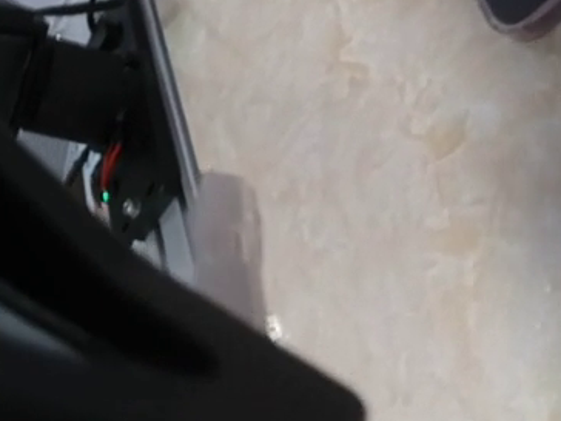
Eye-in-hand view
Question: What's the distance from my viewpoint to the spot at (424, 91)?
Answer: Maybe 28.6 centimetres.

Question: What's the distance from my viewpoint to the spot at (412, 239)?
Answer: Maybe 27.9 centimetres.

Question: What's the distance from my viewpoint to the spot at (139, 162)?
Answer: Maybe 46.8 centimetres.

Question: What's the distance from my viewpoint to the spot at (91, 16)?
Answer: Maybe 59.5 centimetres.

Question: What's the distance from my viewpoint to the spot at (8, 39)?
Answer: Maybe 41.5 centimetres.

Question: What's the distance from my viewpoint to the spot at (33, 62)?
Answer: Maybe 44.3 centimetres.

